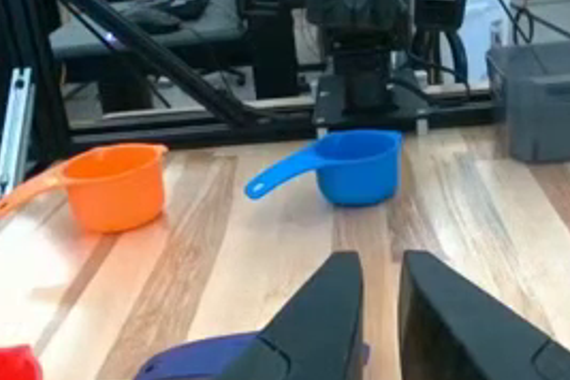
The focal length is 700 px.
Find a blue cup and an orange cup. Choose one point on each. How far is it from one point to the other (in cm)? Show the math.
Blue cup: at (353, 159), depth ≈ 61.0 cm
Orange cup: at (109, 180), depth ≈ 56.7 cm
Gap across the image ≈ 20.2 cm
Depth gap = 61.0 − 56.7 = 4.3 cm
Distance = √(gap across the image² + depth gap²) = √(20.2² + 4.3²) = 20.7 cm
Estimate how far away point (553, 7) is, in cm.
472.3
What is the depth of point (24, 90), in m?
0.716
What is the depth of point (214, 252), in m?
0.527
